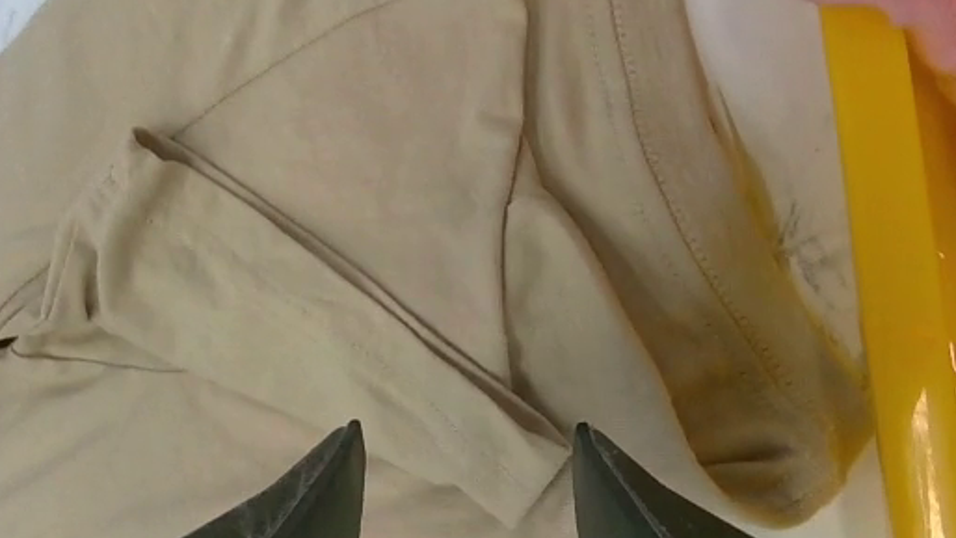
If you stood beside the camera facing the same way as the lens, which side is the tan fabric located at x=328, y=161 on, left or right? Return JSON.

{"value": "left"}

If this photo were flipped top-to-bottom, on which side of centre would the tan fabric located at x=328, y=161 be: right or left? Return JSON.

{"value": "left"}

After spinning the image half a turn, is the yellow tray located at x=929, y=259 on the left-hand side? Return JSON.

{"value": "yes"}

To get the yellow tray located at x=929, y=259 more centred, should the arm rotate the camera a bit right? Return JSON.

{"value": "yes"}

